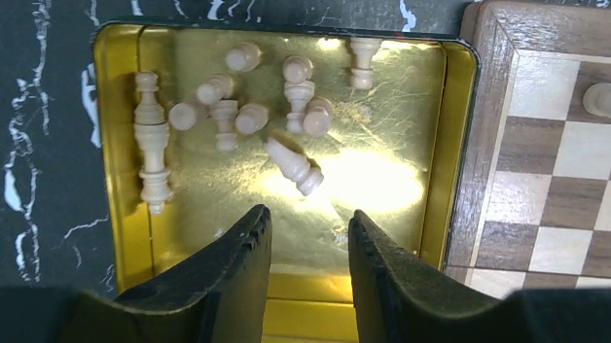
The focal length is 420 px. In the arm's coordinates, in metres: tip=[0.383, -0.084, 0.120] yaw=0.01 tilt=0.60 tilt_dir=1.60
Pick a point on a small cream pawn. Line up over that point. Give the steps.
Small cream pawn: pixel (297, 170)
Where the gripper would land: (313, 151)
Error right in the image ≈ -0.008 m
Error up in the image ≈ -0.008 m
Image right, in the arm's axes = (cos(yaw), sin(yaw)) = (cos(0.01), sin(0.01)) = (1.000, 0.010)
Image up, in the arm's axes = (-sin(yaw), cos(yaw)) = (-0.010, 1.000)
Move = error right * image right + error up * image up = -0.008 * (1.000, 0.010) + (-0.008) * (-0.010, 1.000) = (-0.008, -0.008) m
Target = tip + move = (0.383, -0.084) + (-0.008, -0.008) = (0.375, -0.092) m
Distance to move = sqrt((-0.008)^2 + (-0.008)^2) = 0.011 m
Lined up to begin with (within 0.02 m)? 0.011 < 0.02, so yes
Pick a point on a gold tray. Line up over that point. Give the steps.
Gold tray: pixel (389, 151)
Where the gripper would land: (313, 151)
Error right in the image ≈ 0.045 m
Error up in the image ≈ 0.000 m
Image right, in the arm's axes = (cos(yaw), sin(yaw)) = (cos(0.01), sin(0.01)) = (1.000, 0.010)
Image up, in the arm's axes = (-sin(yaw), cos(yaw)) = (-0.010, 1.000)
Move = error right * image right + error up * image up = 0.045 * (1.000, 0.010) + 0.000 * (-0.010, 1.000) = (0.045, 0.000) m
Target = tip + move = (0.383, -0.084) + (0.045, 0.000) = (0.428, -0.084) m
Distance to move = sqrt(0.045^2 + 0.000^2) = 0.045 m
Lined up to begin with (within 0.02 m)? 0.045 >= 0.02, so no
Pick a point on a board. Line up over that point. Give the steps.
Board: pixel (595, 206)
Where the gripper would land: (313, 151)
Error right in the image ≈ 0.155 m
Error up in the image ≈ -0.026 m
Image right, in the arm's axes = (cos(yaw), sin(yaw)) = (cos(0.01), sin(0.01)) = (1.000, 0.010)
Image up, in the arm's axes = (-sin(yaw), cos(yaw)) = (-0.010, 1.000)
Move = error right * image right + error up * image up = 0.155 * (1.000, 0.010) + (-0.026) * (-0.010, 1.000) = (0.155, -0.024) m
Target = tip + move = (0.383, -0.084) + (0.155, -0.024) = (0.538, -0.108) m
Distance to move = sqrt(0.155^2 + (-0.024)^2) = 0.157 m
Lined up to begin with (within 0.02 m)? 0.157 >= 0.02, so no
